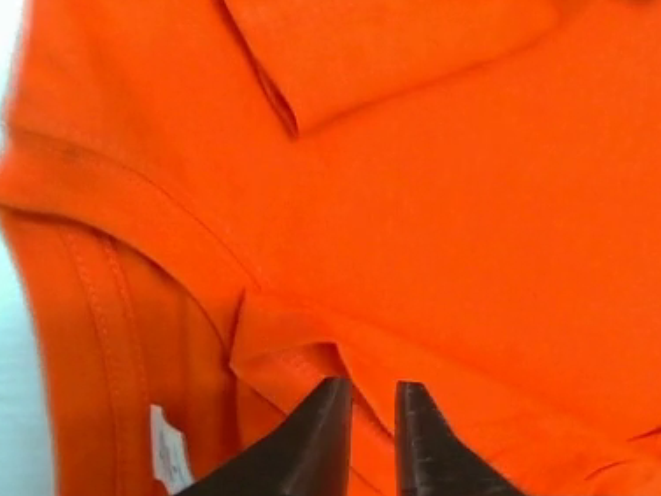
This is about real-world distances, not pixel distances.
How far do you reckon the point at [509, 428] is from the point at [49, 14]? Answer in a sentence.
The distance from the point at [509, 428] to the point at [49, 14] is 201 millimeters.

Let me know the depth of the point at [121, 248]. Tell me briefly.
The point at [121, 248] is at a depth of 213 millimeters.

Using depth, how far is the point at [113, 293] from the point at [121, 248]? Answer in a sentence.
Between the point at [113, 293] and the point at [121, 248], the distance is 14 millimeters.

